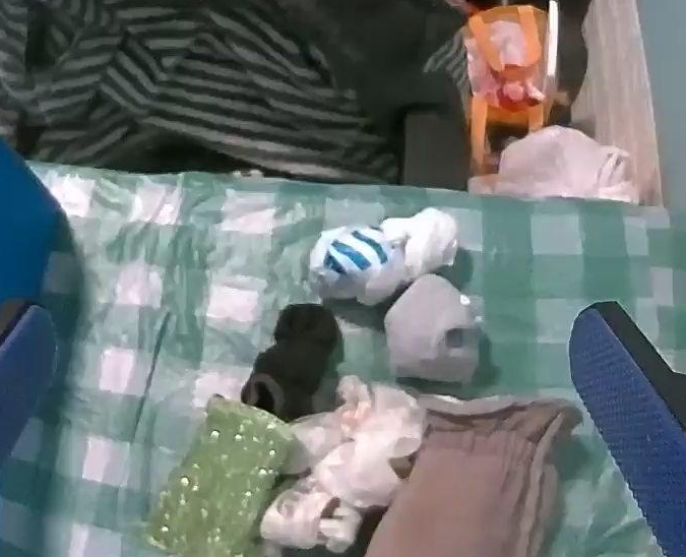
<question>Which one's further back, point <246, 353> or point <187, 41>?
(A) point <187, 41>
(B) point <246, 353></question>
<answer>A</answer>
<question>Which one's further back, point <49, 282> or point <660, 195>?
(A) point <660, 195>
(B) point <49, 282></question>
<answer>A</answer>
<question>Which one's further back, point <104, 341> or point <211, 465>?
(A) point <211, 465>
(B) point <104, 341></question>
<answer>B</answer>
